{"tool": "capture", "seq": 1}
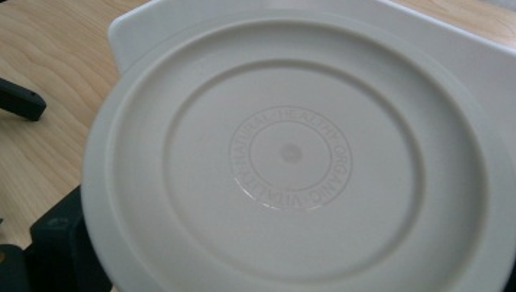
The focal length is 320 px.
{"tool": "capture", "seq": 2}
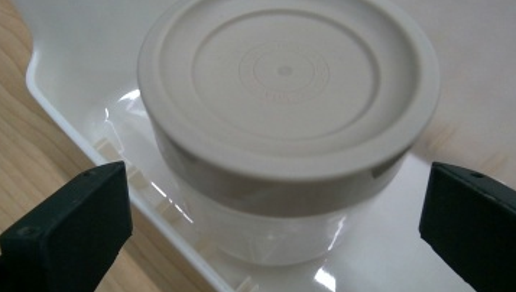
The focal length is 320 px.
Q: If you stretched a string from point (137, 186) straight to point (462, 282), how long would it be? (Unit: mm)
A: 158 millimetres
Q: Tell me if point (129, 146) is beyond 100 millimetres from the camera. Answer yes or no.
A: Yes
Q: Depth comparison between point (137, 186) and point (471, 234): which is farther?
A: Point (137, 186)
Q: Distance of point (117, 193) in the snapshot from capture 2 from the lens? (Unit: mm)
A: 81 millimetres
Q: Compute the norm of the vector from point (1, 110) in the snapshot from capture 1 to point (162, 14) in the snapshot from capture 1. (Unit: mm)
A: 176 millimetres
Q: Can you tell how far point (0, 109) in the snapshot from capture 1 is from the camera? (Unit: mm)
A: 251 millimetres
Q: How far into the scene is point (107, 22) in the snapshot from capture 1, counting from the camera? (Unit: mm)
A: 327 millimetres
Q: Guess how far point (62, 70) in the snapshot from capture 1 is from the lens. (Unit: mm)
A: 281 millimetres
